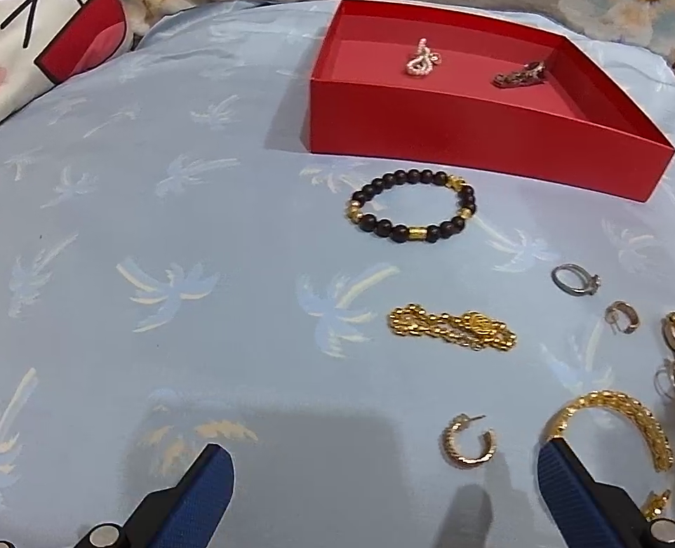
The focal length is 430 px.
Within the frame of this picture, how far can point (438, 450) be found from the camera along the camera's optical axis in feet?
0.435

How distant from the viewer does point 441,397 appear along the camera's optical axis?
0.482ft

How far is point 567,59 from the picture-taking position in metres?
0.366

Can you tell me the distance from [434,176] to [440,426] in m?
0.148

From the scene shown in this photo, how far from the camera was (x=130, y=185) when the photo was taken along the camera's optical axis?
0.234m

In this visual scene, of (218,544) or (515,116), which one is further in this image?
(515,116)

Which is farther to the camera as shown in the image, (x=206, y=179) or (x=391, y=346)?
(x=206, y=179)

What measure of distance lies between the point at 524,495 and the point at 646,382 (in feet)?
0.280

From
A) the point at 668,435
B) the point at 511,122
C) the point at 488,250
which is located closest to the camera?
the point at 668,435

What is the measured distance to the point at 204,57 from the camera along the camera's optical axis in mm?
373

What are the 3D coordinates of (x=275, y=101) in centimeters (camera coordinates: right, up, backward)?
(-4.9, 13.3, -31.2)

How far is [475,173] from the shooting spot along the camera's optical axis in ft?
0.824

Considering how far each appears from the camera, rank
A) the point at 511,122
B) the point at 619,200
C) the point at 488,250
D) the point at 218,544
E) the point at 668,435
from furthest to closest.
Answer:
1. the point at 619,200
2. the point at 511,122
3. the point at 488,250
4. the point at 668,435
5. the point at 218,544

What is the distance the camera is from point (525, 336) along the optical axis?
16.6 centimetres

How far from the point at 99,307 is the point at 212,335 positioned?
0.059m

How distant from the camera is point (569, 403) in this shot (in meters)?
0.142

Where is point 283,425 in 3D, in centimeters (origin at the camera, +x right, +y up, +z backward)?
(-1.9, -5.0, -13.8)

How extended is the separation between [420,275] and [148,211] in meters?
0.146

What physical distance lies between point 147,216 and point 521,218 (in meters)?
0.202

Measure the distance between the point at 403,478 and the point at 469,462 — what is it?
0.074 ft

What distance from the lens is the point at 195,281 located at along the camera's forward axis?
0.598ft

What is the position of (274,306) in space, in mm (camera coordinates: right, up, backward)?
(-26, -13, -174)

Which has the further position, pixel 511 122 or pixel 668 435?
pixel 511 122
